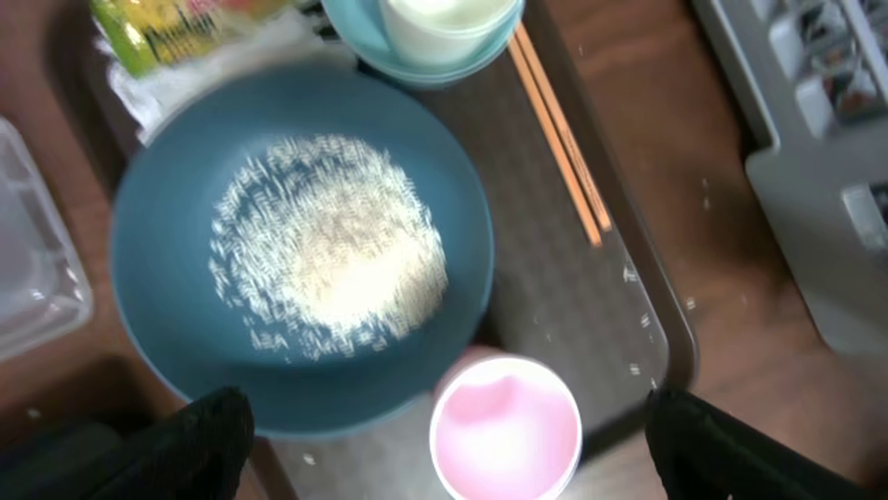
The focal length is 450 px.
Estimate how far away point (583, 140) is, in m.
0.314
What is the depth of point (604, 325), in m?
0.316
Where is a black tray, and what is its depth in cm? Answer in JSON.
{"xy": [593, 321], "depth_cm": 31.5}
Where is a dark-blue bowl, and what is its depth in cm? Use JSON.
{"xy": [315, 397], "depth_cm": 26.4}
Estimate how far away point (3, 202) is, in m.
0.261
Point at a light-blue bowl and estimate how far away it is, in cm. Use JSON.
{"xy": [368, 27], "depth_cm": 25.8}
